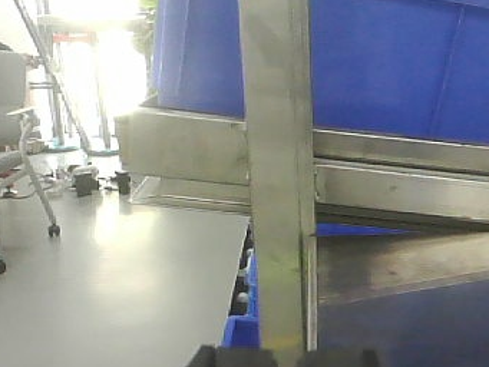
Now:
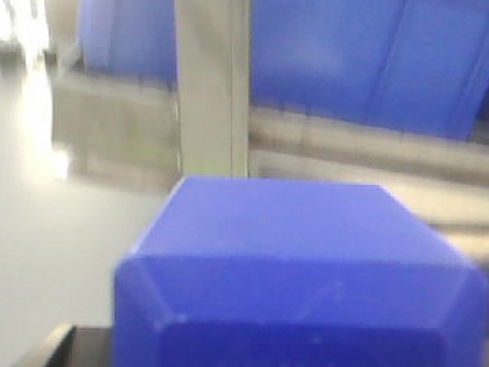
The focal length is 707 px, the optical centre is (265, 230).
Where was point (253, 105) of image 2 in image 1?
[316, 124]
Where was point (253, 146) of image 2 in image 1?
[318, 157]
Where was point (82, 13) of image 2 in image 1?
[156, 55]
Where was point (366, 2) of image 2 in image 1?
[417, 26]
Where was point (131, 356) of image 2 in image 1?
on the gripper
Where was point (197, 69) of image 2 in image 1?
[262, 83]
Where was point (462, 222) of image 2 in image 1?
out of view
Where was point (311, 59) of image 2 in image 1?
[369, 85]
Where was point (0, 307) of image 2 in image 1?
out of view
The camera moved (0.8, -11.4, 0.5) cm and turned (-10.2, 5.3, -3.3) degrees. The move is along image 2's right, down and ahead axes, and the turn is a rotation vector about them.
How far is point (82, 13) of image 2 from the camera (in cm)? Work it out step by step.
Same point in image 1: (156, 55)
Lens distortion: small
Corrected for the turn = (156, 55) rotated by (10.2, -5.3, 3.3) degrees = (93, -100)
Parallax in y = -100 - 13 = -113 px
Pixels from centre = -100 - 230 = -330 px
Depth = (focal length × move down - pixels from centre × move ahead) / parallax = (707 × (-11.4) - (-330) × 0.5) / (-113) = (-8059.8 - (-165)) / (-113) = -7894.8 / (-113) = 69.9 cm
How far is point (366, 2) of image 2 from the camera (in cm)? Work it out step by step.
Same point in image 1: (417, 26)
Lens distortion: small
Corrected for the turn = (417, 26) rotated by (10.2, -5.3, 3.3) degrees = (373, -106)
Parallax in y = -106 - 2 = -108 px
Pixels from centre = -106 - 230 = -336 px
Depth = (focal length × move down - pixels from centre × move ahead) / parallax = (707 × (-11.4) - (-336) × 0.5) / (-108) = (-8059.8 - (-168)) / (-108) = -7891.8 / (-108) = 73.1 cm
